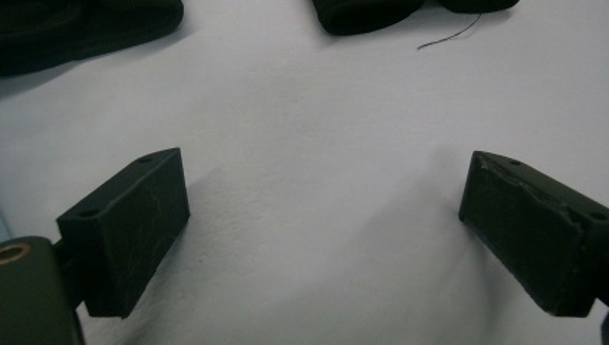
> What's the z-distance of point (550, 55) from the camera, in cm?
12.8
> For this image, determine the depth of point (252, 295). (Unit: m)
0.088
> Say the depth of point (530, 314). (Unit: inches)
3.5
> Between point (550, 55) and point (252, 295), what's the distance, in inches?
5.9
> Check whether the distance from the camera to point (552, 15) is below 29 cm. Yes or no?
Yes.
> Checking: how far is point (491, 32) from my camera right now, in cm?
13.3
